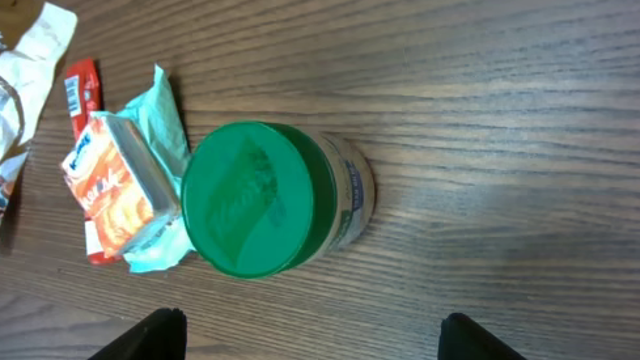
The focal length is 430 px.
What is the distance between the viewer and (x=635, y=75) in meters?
0.19

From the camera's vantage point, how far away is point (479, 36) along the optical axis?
0.21 metres

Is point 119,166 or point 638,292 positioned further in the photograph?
point 119,166

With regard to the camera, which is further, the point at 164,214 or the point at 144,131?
the point at 144,131

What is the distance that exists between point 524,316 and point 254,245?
0.447 ft

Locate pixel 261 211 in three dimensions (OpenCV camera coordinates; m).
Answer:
(-0.024, 0.013, 0.172)

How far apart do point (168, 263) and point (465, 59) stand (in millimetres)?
216

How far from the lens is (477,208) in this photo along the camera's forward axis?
8.47 inches

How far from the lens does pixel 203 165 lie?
0.601 feet

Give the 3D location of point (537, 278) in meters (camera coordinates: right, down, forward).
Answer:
(0.104, 0.047, 0.204)

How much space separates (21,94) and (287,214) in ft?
1.01

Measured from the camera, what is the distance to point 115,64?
32.0 centimetres

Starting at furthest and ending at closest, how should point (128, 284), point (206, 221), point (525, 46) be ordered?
1. point (128, 284)
2. point (525, 46)
3. point (206, 221)

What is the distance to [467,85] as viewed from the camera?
0.22 m

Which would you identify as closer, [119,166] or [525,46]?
[525,46]

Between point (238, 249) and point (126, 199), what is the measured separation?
105 mm

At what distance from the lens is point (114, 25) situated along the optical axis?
321mm

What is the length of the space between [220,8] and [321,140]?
0.15 meters

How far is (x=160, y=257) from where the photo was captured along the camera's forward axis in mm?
276

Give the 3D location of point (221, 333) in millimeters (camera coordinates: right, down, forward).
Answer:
(-65, 102, 281)

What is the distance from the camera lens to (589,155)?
7.68 inches

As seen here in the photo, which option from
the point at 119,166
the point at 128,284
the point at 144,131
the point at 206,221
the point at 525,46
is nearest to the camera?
the point at 206,221

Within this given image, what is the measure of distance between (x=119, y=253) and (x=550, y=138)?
0.25 m
